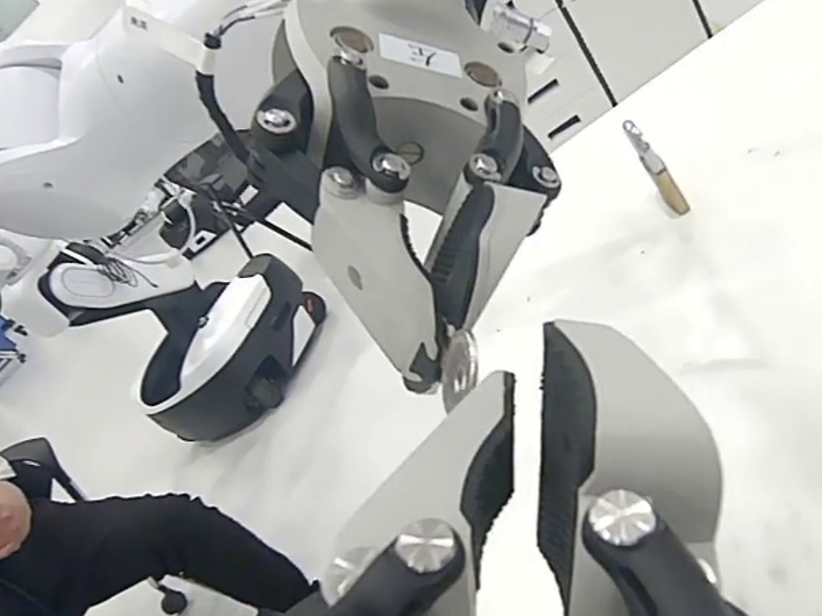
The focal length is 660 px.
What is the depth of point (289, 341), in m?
2.433
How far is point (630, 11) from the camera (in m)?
2.277
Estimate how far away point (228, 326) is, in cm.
234.3
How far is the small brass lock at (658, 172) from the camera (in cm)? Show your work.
Actual size: about 7.5 cm
Opposite edges: (627, 119), (683, 214)
Size in pixels = sqrt((683 - 627)^2 + (214 - 119)^2) = 110 px
Distance from the camera = focal length * actual size / size in pixels = 660 * 7.5 / 110 = 45.0 cm
